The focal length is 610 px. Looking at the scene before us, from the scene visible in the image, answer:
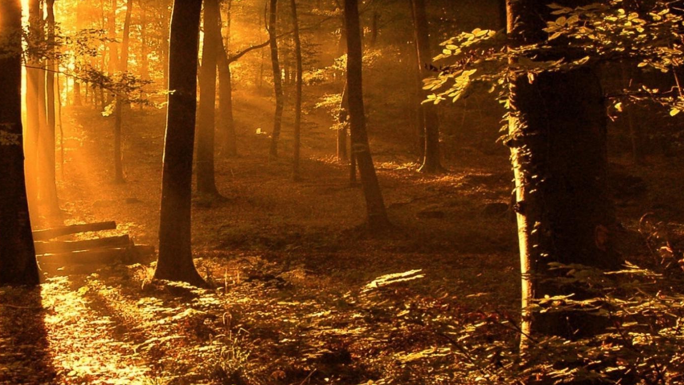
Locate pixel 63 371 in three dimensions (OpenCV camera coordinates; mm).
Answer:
(-3185, 2053, 6787)

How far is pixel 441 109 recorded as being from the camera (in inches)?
1321

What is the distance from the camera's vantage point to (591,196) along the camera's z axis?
14.5 feet

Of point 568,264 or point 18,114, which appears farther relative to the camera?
point 18,114

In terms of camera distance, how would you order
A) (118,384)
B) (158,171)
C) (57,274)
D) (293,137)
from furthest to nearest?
1. (293,137)
2. (158,171)
3. (57,274)
4. (118,384)

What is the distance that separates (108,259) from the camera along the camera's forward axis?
43.8 ft

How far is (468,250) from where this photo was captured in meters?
14.3

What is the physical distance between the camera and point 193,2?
10.3 meters

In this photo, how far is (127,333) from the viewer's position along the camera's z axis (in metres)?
8.16

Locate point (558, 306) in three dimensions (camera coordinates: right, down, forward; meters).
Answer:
(1.38, 0.72, 4.02)

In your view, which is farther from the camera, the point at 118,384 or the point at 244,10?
the point at 244,10

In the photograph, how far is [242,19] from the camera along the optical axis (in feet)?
134

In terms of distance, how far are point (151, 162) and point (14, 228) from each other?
20.5 meters

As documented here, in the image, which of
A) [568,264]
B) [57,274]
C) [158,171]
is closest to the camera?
[568,264]

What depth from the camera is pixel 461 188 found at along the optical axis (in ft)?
70.2

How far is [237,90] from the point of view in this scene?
49.1m

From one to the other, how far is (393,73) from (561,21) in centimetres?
2926

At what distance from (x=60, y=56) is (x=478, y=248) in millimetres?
9808

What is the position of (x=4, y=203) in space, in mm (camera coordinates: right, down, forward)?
(-5870, 192, 10125)

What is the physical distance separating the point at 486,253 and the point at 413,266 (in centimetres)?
203

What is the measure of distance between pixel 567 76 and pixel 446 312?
240 centimetres

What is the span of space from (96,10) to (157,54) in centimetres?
484

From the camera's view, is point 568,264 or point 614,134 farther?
point 614,134
